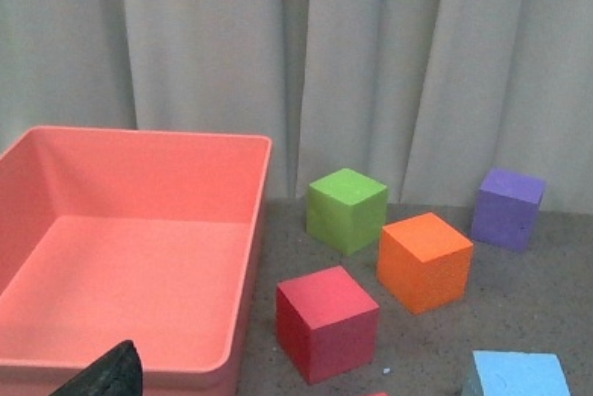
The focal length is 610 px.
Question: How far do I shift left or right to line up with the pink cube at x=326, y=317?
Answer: 0.6 inches left

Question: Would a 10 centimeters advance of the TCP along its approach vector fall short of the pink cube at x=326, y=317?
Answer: yes

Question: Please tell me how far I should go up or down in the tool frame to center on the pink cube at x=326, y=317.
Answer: 8.0 inches down

